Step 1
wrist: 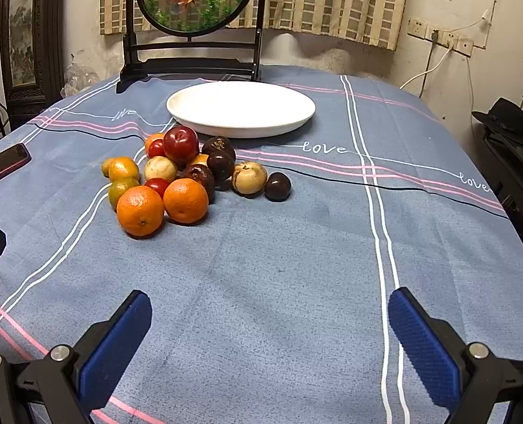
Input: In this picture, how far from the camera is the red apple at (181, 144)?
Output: It's roughly 29.3 cm from the lens.
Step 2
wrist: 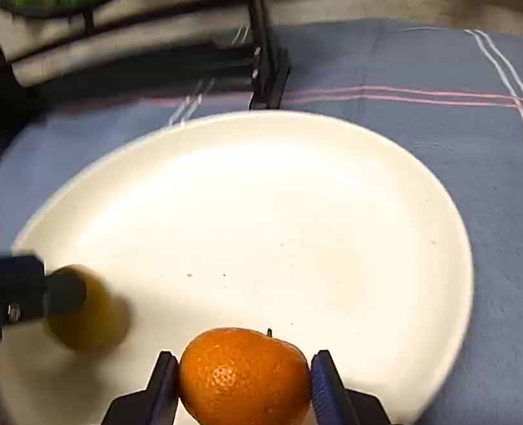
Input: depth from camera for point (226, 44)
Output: The depth is 34.4 cm.
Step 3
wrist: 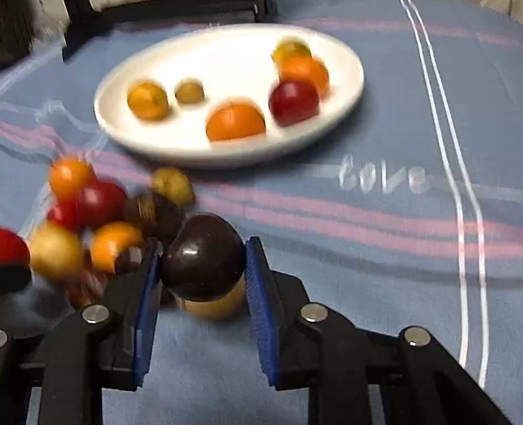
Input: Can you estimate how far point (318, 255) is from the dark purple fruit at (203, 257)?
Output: It's about 10.8 cm.
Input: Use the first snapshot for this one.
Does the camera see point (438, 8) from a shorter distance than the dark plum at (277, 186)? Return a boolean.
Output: False
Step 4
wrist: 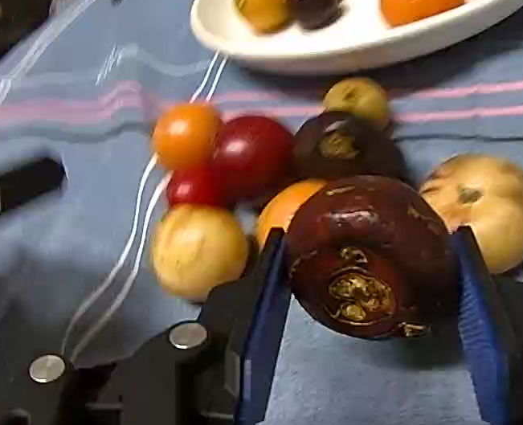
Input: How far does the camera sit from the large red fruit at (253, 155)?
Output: The large red fruit at (253, 155) sits about 19.6 cm away.
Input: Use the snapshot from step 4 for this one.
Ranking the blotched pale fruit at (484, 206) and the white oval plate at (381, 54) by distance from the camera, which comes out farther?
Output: The white oval plate, by depth.
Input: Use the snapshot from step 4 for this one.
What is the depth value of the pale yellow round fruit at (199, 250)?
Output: 17.7 cm from the camera.
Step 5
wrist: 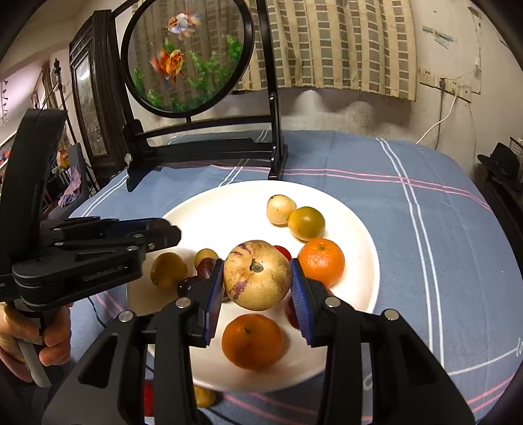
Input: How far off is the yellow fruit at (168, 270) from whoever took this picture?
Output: About 17.0 cm from the camera.
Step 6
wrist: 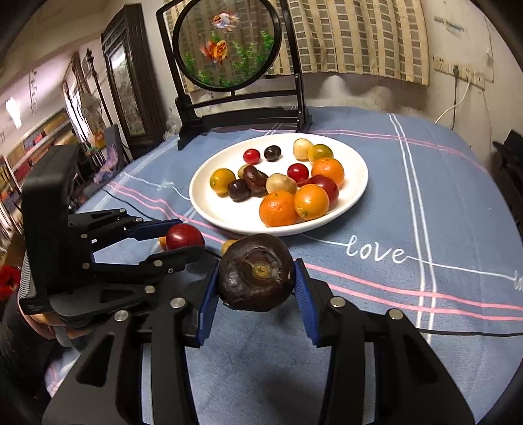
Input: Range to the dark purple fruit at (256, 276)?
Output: The camera is 10.4 cm from the dark purple fruit at (256, 276).
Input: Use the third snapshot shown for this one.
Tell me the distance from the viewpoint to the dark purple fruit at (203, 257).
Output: I'd say 10.4 cm.
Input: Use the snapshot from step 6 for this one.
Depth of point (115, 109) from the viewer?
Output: About 140.8 cm from the camera.
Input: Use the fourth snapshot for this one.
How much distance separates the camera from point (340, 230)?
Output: Close to 10.7 cm.
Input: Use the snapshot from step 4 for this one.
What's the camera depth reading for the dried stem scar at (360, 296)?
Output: Roughly 10.9 cm.
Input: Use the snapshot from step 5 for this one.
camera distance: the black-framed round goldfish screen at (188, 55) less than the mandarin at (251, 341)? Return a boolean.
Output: False
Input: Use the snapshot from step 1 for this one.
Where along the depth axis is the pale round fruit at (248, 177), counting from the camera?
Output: The pale round fruit at (248, 177) sits about 30.0 cm away.
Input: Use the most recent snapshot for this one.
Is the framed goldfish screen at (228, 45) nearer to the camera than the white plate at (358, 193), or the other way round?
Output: That's the white plate.
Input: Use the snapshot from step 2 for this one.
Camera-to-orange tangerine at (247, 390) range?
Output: 10.1 cm from the camera.
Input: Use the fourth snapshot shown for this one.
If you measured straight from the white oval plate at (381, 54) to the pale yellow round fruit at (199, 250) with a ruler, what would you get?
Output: Estimated: 11.3 cm.
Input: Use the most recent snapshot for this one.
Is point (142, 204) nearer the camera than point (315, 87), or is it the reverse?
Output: That would be point (142, 204).
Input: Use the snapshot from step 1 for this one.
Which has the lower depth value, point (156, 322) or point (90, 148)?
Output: Point (156, 322), I think.
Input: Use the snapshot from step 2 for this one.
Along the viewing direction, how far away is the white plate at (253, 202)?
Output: It's about 24.7 cm away.
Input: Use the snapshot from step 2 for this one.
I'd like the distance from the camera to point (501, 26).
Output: It's 74.9 cm away.
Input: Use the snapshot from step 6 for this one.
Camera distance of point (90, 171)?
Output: Approximately 247.6 cm.
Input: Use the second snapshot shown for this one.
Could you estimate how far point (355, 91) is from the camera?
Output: Close to 32.3 cm.
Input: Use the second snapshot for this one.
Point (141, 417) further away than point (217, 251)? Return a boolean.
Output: False
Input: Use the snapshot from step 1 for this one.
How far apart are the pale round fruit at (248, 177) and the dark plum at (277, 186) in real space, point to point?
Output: Around 3.2 cm.
